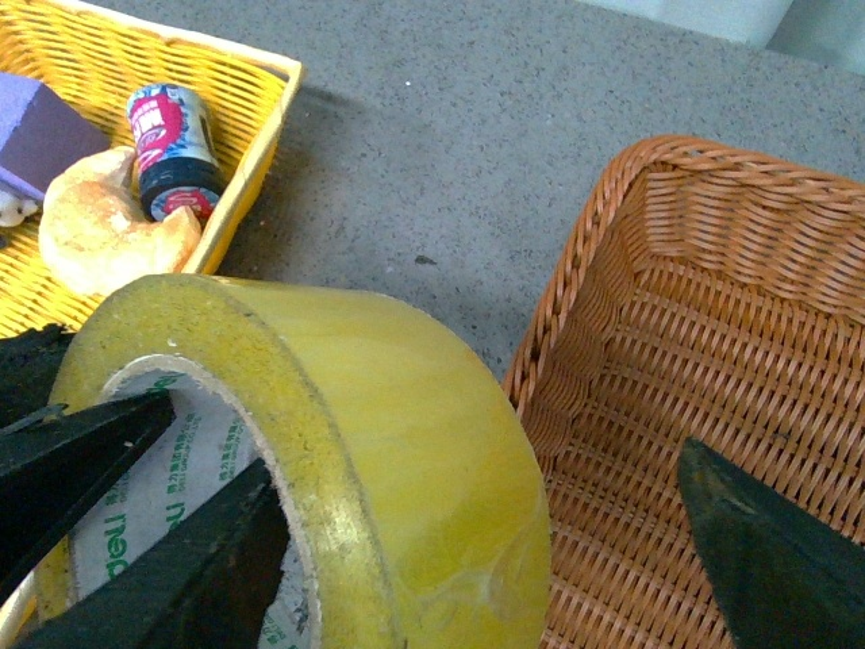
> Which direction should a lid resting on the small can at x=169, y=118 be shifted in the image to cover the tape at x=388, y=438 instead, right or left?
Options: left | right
right
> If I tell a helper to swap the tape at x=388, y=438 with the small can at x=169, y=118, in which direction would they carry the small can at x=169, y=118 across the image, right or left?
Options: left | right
right
